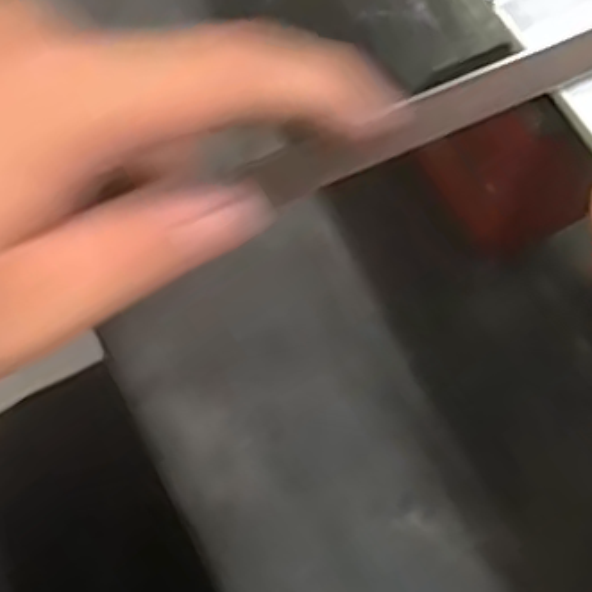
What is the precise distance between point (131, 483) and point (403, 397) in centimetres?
20.1

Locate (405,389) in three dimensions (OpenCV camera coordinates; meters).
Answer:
(0.038, 0.032, 0.352)

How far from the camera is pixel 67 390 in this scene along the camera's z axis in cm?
56.2

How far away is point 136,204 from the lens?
22.9 centimetres

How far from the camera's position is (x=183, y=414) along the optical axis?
0.347 meters

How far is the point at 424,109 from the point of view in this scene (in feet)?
0.828

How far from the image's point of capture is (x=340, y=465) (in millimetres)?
338

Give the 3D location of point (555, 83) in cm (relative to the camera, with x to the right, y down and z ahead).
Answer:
(7.0, -5.7, 26.1)

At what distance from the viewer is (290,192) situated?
0.820 ft

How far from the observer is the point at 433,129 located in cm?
25.6

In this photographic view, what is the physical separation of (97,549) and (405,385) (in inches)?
8.15

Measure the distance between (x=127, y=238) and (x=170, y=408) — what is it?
0.429ft

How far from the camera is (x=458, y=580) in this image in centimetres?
32.1

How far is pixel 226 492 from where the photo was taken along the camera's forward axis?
33.7cm

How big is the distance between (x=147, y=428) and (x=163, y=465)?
0.014 m

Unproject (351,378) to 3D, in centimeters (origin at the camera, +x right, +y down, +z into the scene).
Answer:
(2.0, 2.8, 35.1)

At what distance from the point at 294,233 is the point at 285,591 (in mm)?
121
